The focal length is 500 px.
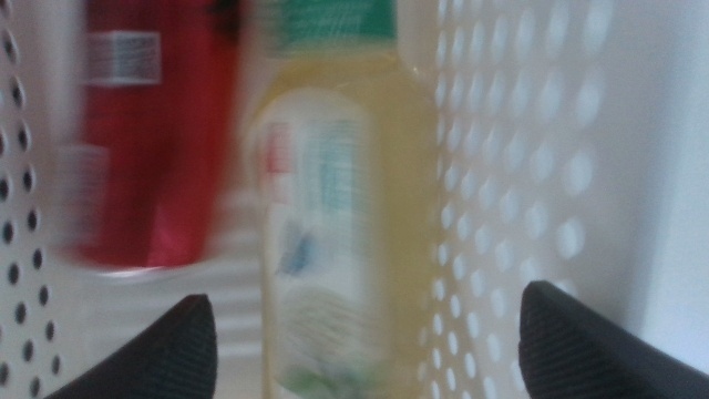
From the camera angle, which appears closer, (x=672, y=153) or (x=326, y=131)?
(x=326, y=131)

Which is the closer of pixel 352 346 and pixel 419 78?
pixel 352 346

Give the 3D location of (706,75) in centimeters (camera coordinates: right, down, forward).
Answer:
(16.4, -5.8, 23.4)

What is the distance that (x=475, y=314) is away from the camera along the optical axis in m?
0.24

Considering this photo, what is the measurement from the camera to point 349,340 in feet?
0.66

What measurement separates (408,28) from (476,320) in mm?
143

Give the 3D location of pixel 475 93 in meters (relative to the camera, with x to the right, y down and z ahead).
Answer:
(0.055, -0.048, 0.229)

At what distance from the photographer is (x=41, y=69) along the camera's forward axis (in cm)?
21.6

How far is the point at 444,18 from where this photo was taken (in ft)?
0.73

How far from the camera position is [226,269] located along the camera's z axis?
238mm

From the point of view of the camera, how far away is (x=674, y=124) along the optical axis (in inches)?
9.34

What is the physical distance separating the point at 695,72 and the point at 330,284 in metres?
0.20

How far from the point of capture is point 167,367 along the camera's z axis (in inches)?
3.65

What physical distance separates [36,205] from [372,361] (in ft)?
0.53

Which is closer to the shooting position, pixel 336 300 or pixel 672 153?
pixel 336 300

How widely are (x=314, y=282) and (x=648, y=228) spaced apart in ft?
0.55

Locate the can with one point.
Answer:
[150,132]

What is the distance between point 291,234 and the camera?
196 millimetres
